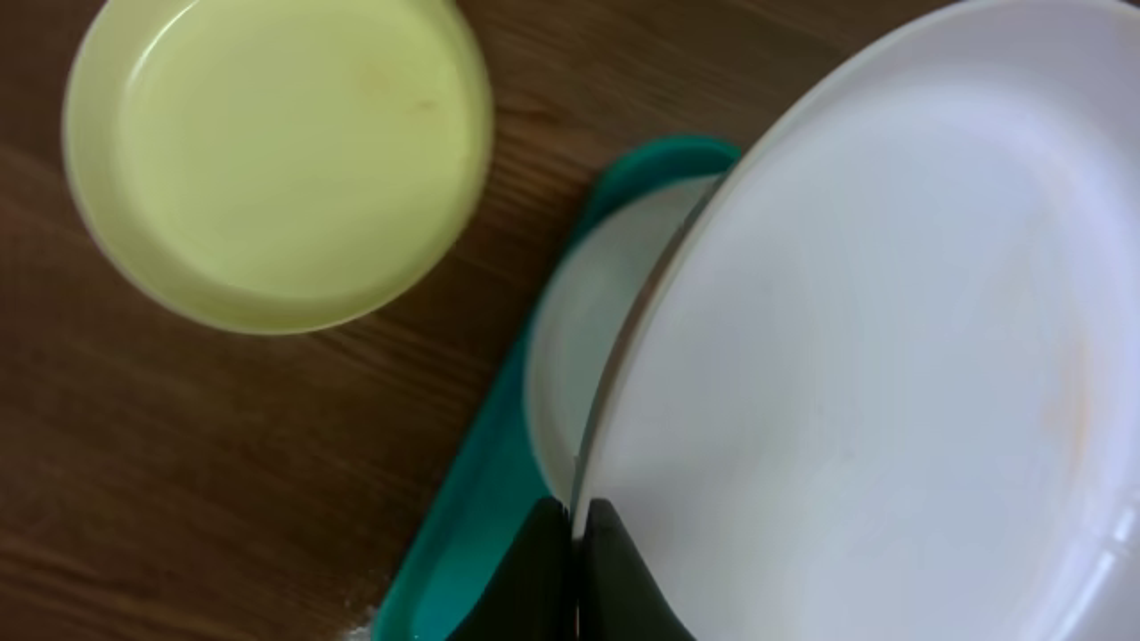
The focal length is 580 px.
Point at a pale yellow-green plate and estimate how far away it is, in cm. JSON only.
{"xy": [276, 152], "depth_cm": 27.4}
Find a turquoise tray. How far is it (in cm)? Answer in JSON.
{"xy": [467, 490], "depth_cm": 27.2}
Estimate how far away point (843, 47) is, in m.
0.280
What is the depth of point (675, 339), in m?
0.091
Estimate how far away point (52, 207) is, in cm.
27.5
